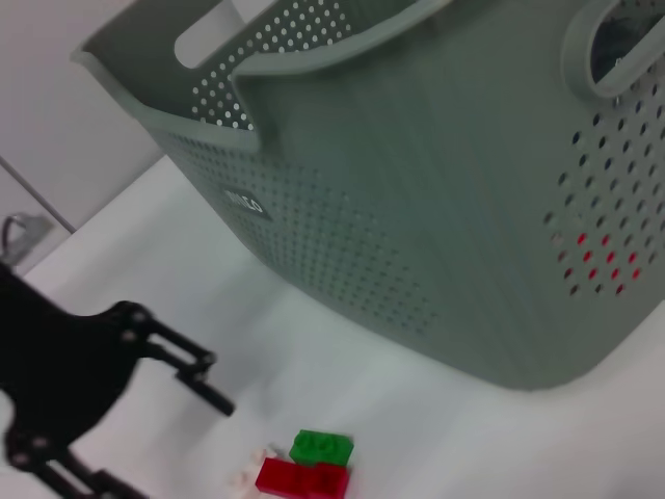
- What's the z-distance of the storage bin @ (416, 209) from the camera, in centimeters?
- about 22.1 centimeters
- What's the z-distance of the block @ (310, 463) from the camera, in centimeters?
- about 32.9 centimeters
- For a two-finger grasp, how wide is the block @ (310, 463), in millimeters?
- about 16 millimeters
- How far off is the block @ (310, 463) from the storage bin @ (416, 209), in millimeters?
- about 170 millimeters
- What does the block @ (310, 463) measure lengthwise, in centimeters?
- about 3.3 centimeters
